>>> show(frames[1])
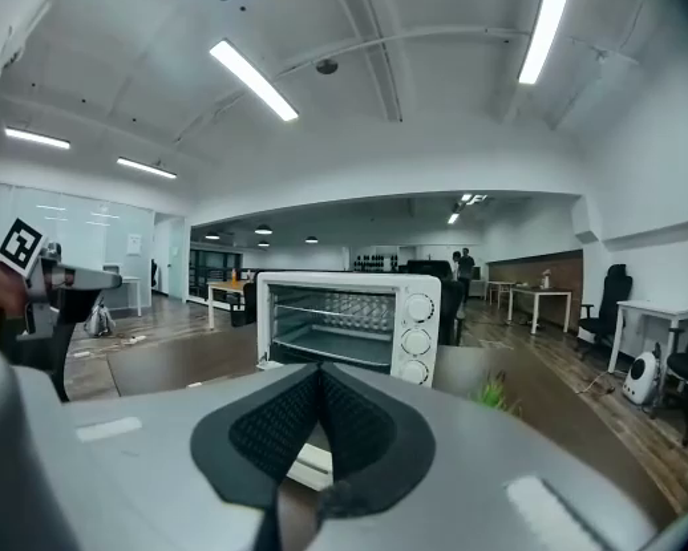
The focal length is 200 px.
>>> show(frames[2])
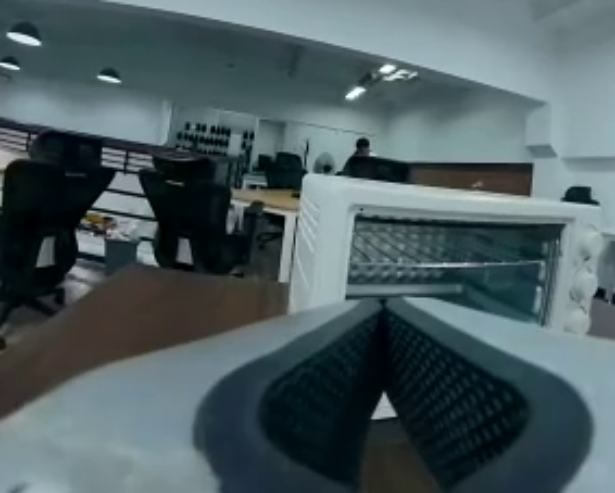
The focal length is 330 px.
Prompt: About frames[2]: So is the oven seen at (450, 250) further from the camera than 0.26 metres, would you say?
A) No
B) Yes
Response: B)

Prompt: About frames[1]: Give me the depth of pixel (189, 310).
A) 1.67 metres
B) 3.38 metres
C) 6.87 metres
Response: B)

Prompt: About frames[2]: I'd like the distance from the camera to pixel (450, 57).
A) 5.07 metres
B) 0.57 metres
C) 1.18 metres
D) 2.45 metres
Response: D)

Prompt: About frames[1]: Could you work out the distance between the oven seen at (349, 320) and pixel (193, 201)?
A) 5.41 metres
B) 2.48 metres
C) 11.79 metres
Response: A)

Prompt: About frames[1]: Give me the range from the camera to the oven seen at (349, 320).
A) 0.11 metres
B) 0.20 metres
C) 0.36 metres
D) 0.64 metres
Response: D)

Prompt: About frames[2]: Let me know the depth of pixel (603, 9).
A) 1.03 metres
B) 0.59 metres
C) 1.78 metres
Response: C)

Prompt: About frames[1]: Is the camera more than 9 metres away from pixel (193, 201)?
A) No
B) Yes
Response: A)

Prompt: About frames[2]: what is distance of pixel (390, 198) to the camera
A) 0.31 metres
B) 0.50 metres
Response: A)

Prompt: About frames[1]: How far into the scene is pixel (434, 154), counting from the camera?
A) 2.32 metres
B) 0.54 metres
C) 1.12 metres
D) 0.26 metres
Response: A)

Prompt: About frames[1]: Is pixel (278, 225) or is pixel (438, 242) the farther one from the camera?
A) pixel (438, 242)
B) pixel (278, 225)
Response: B)

